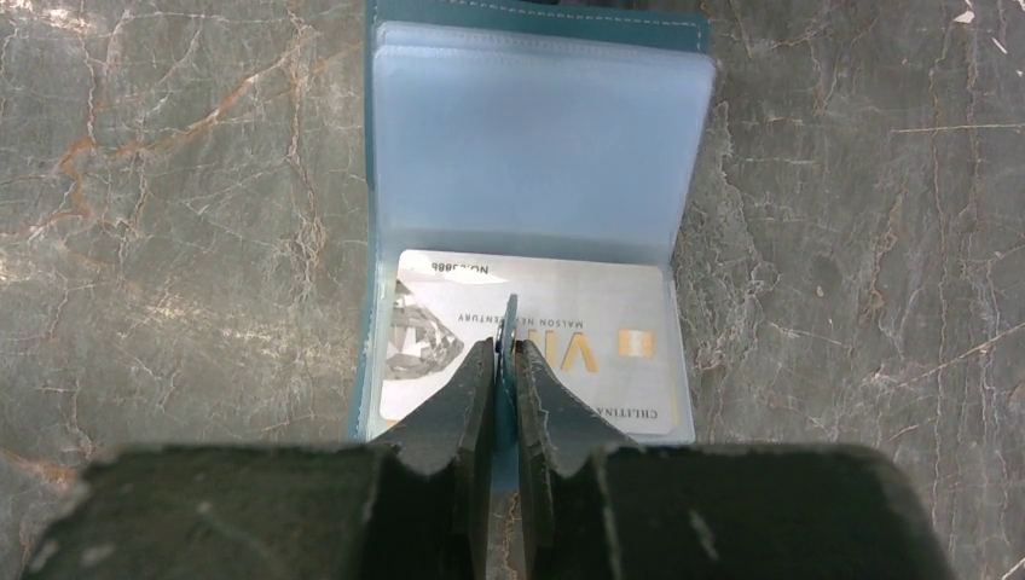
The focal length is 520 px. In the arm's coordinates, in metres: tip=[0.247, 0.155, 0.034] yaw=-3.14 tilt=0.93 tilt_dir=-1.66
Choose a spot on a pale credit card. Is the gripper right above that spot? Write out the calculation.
Pale credit card: pixel (565, 300)
Where the gripper would land: (504, 350)
Gap right in the image ≈ 0.020 m
Gap up in the image ≈ 0.014 m
Image right, in the arm's axes = (cos(yaw), sin(yaw)) = (cos(-3.14), sin(-3.14)) = (-1.000, -0.002)
Image up, in the arm's axes = (-sin(yaw), cos(yaw)) = (0.002, -1.000)
Move = gap right × image right + gap up × image up = 0.020 × (-1.000, -0.002) + 0.014 × (0.002, -1.000) = (-0.020, -0.014) m
Target = tip + move = (0.247, 0.155) + (-0.020, -0.014) = (0.227, 0.141) m
Distance to move = √((-0.020)² + (-0.014)²) = 0.024 m
Lined up (within 0.02 m)? 0.024 ≥ 0.02, so no
